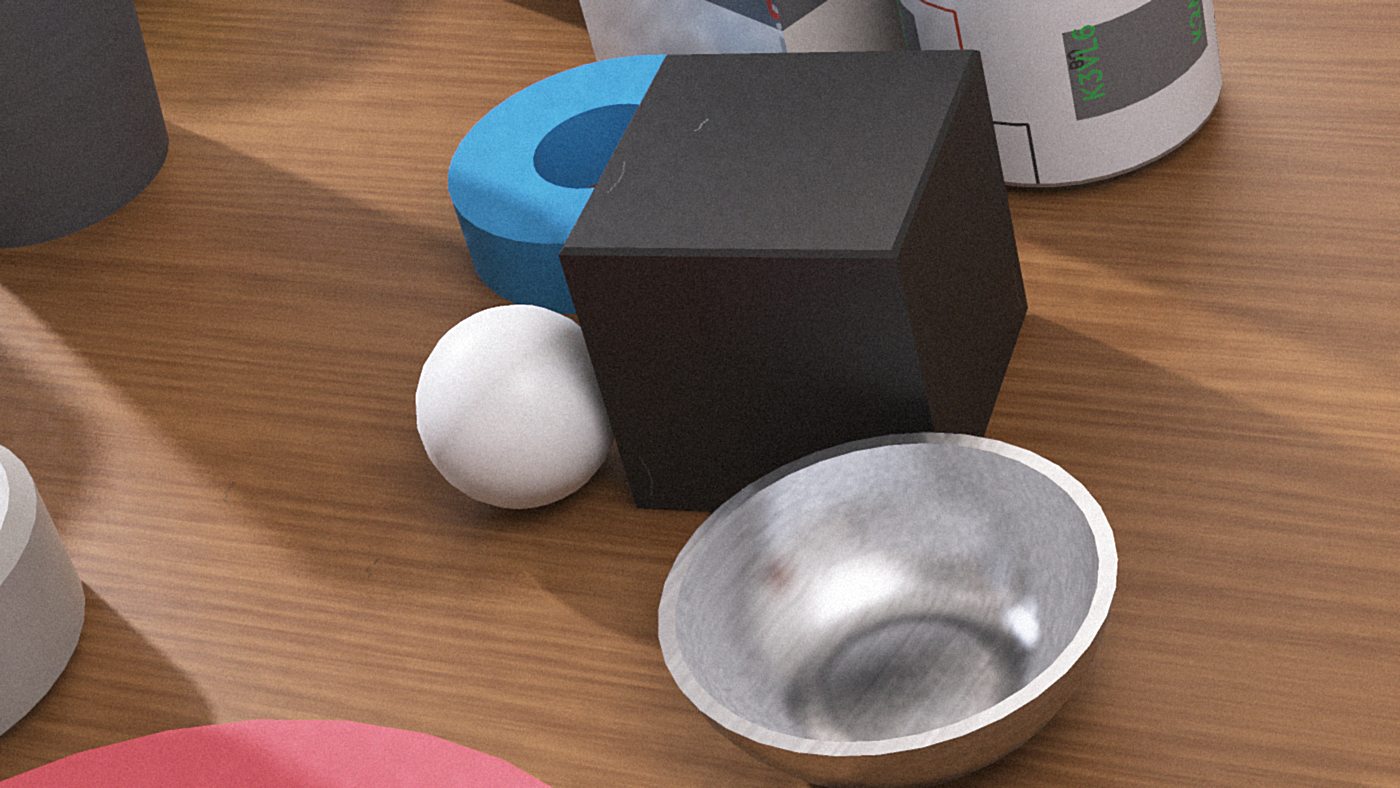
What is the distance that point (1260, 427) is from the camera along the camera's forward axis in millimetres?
542

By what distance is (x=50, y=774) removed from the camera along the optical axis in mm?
515

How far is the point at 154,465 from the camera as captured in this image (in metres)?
0.61

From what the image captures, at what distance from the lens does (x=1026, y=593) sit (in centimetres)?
50.8

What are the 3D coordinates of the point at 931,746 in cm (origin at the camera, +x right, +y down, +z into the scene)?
(3.7, 5.6, 45.8)

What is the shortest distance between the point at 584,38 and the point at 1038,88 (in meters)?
0.15

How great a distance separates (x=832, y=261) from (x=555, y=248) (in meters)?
0.12

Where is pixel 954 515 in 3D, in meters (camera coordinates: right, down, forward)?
(0.046, 0.022, 0.518)

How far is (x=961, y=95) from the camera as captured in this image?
535mm

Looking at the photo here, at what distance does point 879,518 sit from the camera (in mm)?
522

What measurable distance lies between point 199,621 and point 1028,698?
0.18 meters

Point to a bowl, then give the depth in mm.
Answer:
(891, 608), 520 mm

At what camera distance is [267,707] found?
542 mm

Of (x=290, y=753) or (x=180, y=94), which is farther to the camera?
(x=180, y=94)

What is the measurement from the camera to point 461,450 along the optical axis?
1.800ft

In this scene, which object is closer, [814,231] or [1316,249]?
[814,231]

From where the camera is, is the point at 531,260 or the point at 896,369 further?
the point at 531,260

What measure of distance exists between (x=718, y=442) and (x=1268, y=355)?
0.357 feet
